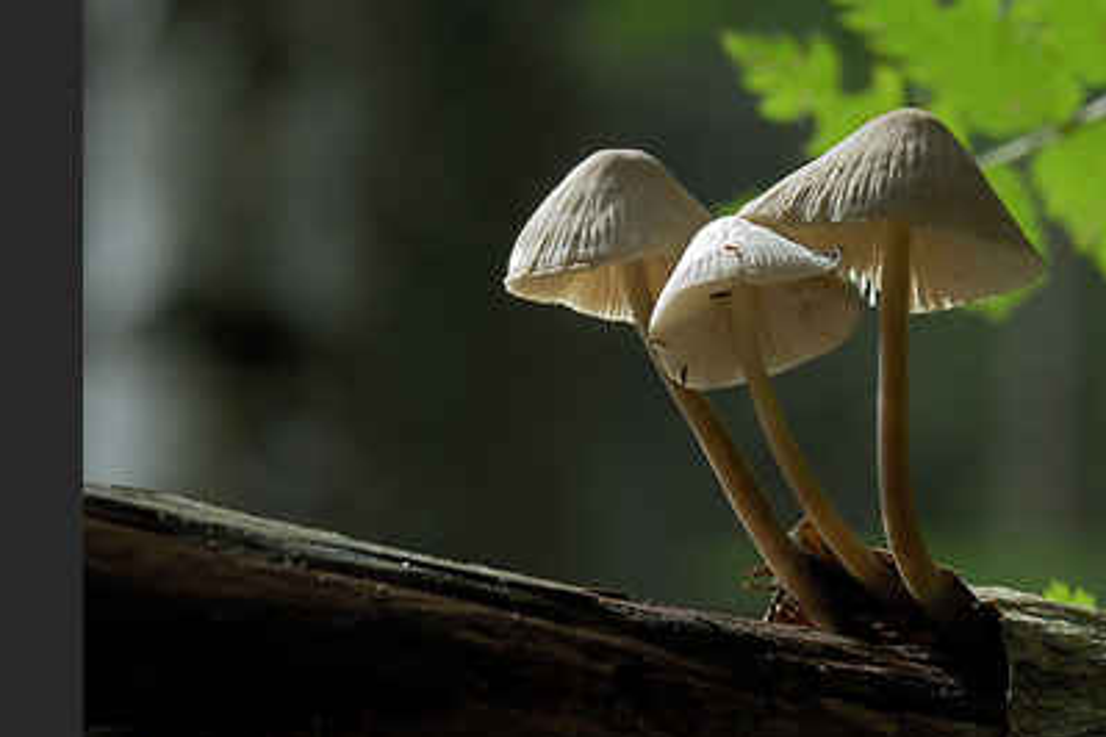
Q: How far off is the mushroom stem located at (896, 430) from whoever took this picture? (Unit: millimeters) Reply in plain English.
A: From the lens, the mushroom stem located at (896, 430) is about 224 mm away.
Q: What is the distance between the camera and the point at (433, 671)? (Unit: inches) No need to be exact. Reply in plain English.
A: The distance from the camera to the point at (433, 671) is 8 in.
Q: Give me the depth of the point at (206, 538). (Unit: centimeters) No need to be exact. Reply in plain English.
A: The depth of the point at (206, 538) is 19 cm.
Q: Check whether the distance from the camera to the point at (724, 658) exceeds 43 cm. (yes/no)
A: No.
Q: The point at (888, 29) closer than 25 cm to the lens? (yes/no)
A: No.
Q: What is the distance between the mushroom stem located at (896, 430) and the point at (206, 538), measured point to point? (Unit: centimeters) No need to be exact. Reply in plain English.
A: In the real scene, the mushroom stem located at (896, 430) and the point at (206, 538) are separated by 9 cm, point to point.
